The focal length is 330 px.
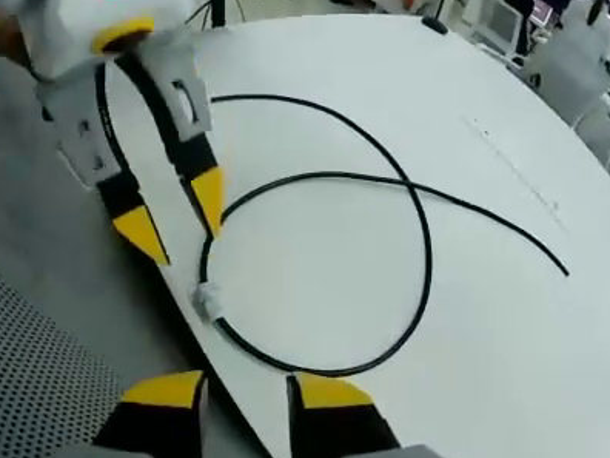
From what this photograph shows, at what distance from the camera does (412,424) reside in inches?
9.49

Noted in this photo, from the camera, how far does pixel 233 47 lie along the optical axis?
0.54m

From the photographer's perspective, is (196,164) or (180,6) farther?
(196,164)

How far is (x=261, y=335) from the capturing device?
264mm

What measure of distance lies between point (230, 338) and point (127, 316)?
95mm

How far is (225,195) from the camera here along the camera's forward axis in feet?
1.12

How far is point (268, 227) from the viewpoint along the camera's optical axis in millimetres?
326

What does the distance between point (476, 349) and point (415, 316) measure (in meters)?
0.09

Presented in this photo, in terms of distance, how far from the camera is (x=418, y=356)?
0.917 ft

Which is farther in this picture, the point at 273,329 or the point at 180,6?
the point at 273,329

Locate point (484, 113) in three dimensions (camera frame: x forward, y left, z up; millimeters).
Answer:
(597, -397, 245)

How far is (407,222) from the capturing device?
36.8 cm

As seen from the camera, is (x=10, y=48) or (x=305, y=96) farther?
(x=305, y=96)

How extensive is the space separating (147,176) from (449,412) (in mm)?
402

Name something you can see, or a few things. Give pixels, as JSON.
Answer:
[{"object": "small white cable gland", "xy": [210, 304]}]

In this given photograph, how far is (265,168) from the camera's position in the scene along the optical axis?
0.37 m

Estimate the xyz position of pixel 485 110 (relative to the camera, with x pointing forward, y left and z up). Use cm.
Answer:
(61.0, -41.2, 25.8)

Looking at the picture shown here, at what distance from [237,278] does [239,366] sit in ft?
0.26
